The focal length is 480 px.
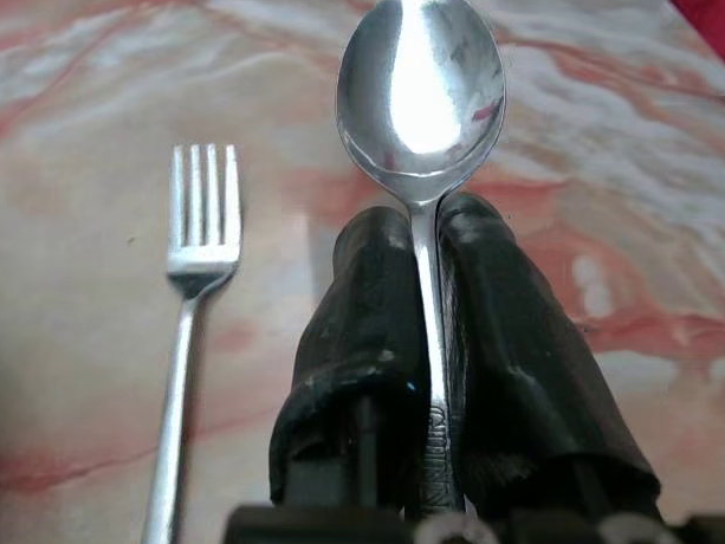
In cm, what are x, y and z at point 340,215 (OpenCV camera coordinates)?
(-0.8, -1.9, 16.3)

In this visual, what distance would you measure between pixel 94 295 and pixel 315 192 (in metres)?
0.079

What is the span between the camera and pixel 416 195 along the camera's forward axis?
10.9 cm

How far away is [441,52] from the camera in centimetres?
11.1

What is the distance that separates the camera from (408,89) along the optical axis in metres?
0.110

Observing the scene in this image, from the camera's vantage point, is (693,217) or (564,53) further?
(564,53)

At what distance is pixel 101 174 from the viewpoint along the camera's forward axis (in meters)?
0.172

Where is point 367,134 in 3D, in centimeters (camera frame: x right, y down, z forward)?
(0.1, -3.3, 11.5)

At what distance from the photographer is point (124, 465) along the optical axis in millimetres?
116

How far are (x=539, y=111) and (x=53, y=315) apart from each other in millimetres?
199

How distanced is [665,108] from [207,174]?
200 millimetres

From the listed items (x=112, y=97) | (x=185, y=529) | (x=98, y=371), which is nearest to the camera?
(x=185, y=529)

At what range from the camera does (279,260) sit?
152mm

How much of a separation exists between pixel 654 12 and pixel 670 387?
22.5cm

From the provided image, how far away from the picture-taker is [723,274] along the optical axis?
0.162m

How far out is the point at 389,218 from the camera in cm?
9.2

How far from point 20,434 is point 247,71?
0.538ft

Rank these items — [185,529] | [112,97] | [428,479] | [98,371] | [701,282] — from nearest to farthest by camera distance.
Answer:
[428,479], [185,529], [98,371], [701,282], [112,97]

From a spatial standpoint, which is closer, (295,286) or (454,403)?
(454,403)

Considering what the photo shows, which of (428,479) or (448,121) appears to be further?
(448,121)

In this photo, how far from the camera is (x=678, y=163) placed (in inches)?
7.57

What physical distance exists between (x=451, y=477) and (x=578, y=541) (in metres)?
0.019

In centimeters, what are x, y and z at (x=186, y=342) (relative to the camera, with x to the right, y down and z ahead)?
(-5.0, 2.0, 13.4)
